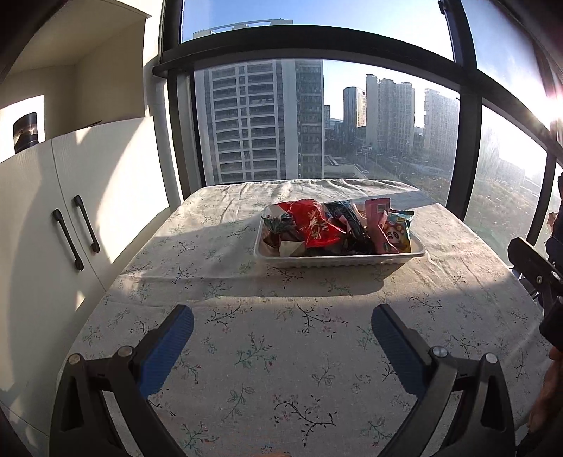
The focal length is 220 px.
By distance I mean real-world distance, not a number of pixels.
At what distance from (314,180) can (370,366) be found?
57.6 centimetres

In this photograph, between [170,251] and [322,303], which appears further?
[170,251]

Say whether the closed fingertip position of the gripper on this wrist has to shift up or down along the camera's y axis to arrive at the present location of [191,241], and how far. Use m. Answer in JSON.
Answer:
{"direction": "up", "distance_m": 0.038}

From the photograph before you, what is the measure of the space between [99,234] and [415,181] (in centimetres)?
103.8

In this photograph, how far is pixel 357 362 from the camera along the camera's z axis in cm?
17.6

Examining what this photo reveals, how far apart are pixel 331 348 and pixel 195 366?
13.7 cm

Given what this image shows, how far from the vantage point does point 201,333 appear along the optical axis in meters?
0.211

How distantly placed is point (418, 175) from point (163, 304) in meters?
0.934

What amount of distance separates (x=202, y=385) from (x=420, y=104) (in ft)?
3.244

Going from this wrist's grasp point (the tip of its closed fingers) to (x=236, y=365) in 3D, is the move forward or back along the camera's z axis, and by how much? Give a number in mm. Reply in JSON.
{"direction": "forward", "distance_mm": 50}

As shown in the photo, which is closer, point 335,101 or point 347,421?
point 347,421

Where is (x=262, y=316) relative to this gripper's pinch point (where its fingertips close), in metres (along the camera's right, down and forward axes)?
(-0.022, 0.047, 0.103)

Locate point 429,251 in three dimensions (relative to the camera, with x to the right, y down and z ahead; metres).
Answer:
(0.262, 0.014, 0.317)

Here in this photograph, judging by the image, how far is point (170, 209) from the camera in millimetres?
663

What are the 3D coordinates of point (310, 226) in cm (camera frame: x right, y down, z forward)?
(4.0, -2.3, 29.3)

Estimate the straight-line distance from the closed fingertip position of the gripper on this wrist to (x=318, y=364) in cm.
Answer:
10.0

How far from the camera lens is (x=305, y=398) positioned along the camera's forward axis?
151mm

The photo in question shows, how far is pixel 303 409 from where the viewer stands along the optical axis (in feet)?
0.464

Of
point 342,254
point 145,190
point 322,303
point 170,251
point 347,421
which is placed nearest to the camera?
point 347,421

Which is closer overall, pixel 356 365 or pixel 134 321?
pixel 356 365

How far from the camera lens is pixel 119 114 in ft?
1.399

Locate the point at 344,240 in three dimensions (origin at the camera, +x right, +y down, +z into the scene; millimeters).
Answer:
(89, -4, 299)

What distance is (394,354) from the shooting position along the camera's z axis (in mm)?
75

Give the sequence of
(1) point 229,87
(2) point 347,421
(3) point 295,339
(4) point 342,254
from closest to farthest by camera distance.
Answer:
(2) point 347,421 → (3) point 295,339 → (4) point 342,254 → (1) point 229,87

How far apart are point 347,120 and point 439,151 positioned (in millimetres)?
413

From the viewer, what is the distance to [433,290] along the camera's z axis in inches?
9.53

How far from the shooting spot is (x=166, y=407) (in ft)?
0.436
